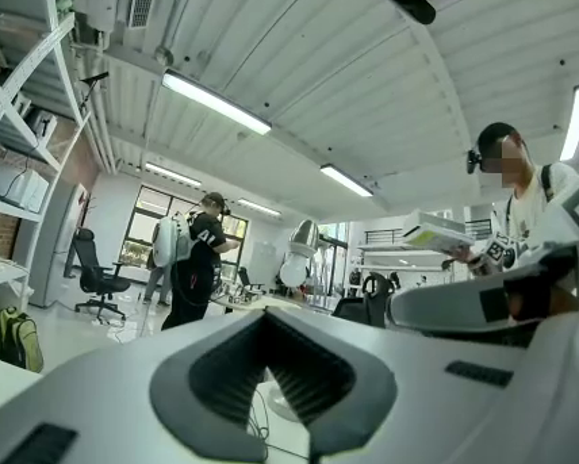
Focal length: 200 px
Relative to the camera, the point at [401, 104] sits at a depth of 6.0 ft.
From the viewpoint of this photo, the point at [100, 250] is 11.3 ft away.
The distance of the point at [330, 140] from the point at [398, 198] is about 7.7 ft.
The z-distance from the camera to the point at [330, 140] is 8.5 ft.
